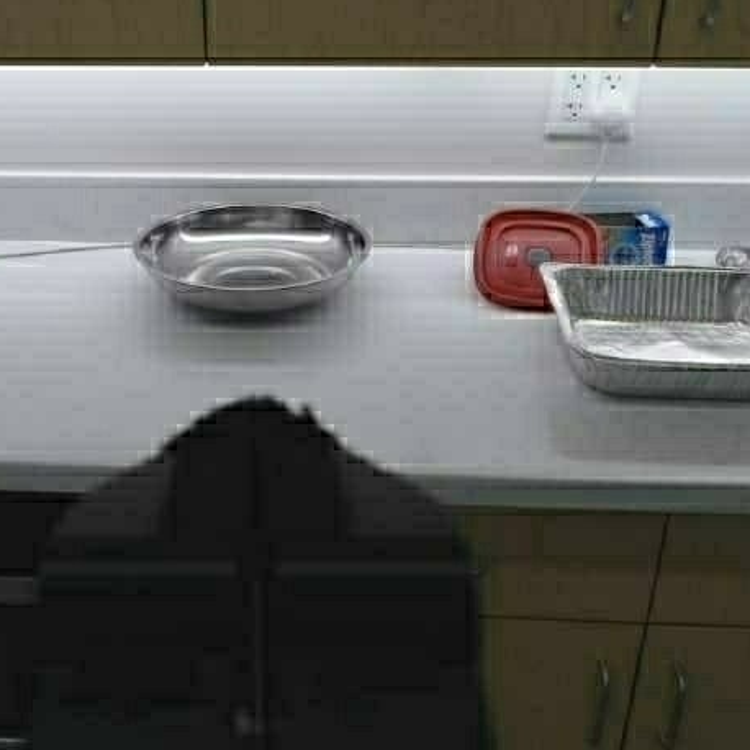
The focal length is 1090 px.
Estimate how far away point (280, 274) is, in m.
1.225
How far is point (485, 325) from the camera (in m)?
1.114
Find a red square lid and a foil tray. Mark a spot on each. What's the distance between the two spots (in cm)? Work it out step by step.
Red square lid: pixel (518, 239), depth ≈ 123.3 cm
Foil tray: pixel (649, 329), depth ≈ 111.4 cm
Difference in the image plane ≈ 15.2 cm
Depth difference = 123.3 - 111.4 = 11.9 cm
Straight-line distance = √(difference in the image plane² + depth difference²) = √(15.2² + 11.9²) = 19.3 cm
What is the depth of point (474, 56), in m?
0.985
